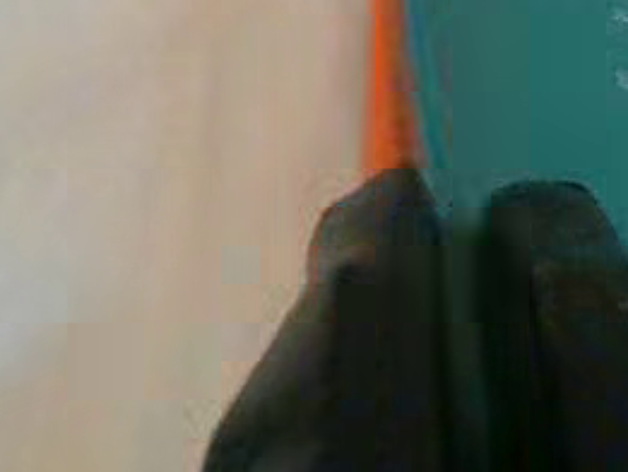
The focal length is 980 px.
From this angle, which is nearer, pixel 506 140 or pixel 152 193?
pixel 506 140

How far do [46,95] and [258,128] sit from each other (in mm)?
37

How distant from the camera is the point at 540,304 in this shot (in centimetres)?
7.1

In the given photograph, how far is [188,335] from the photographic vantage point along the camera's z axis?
141mm

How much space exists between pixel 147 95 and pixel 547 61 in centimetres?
6.7

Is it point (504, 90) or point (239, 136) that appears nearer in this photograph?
point (504, 90)

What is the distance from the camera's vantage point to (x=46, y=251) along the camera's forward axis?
0.484ft

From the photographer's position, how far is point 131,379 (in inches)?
5.49

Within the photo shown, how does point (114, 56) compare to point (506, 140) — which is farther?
point (114, 56)

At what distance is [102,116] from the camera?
0.16m

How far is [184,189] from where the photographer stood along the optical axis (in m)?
0.15

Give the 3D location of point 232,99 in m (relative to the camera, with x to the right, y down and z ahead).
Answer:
(-0.013, -0.021, 0.152)

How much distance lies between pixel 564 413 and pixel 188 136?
98 millimetres

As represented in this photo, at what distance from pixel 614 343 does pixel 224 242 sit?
0.08 meters

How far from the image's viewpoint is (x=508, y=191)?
9.0cm

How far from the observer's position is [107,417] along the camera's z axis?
13.8cm

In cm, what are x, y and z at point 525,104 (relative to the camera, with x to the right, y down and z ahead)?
(2.6, -1.6, 11.7)

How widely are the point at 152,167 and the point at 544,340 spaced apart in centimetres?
9.4

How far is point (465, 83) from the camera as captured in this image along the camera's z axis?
121 mm

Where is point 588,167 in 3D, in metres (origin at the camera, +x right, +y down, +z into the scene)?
(0.032, -0.008, 0.112)
